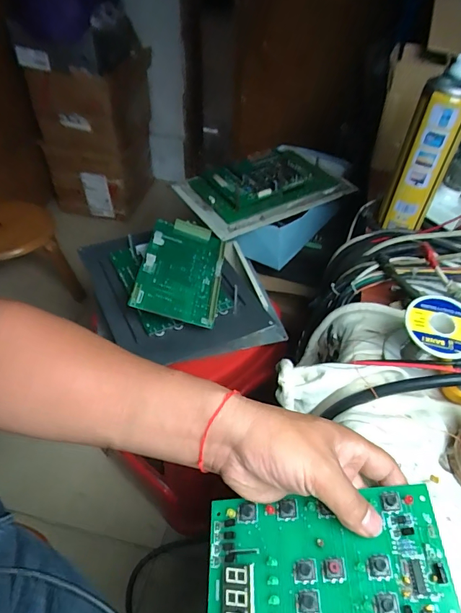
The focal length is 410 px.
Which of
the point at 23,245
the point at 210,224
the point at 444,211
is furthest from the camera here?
the point at 23,245

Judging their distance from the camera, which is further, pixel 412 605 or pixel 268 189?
pixel 268 189

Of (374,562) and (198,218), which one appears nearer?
(374,562)

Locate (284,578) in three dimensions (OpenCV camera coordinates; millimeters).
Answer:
(37, 185, 265)

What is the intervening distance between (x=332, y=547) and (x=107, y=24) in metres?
1.330

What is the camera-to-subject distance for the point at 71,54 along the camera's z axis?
1.195 meters

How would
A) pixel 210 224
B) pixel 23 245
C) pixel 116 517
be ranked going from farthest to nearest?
pixel 23 245
pixel 116 517
pixel 210 224

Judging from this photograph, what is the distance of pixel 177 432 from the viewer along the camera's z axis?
0.285m

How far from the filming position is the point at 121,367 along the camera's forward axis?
302 mm

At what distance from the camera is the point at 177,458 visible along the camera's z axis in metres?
0.295

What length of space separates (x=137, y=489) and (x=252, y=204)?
2.278ft

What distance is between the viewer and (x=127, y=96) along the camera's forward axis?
1358mm

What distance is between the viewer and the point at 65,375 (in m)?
0.292

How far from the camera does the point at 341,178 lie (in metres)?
0.807

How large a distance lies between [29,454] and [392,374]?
86.1 cm

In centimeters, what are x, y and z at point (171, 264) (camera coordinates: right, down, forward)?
(-8.9, -6.4, 63.5)

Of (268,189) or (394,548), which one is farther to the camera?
(268,189)

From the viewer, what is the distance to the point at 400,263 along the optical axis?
50.8 centimetres

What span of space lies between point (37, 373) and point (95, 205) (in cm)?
140.7

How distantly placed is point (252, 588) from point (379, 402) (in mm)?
192

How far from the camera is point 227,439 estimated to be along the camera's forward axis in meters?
0.277

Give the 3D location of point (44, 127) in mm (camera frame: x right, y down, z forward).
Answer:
(-592, -568, 1387)

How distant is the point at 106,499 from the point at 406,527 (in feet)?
2.713
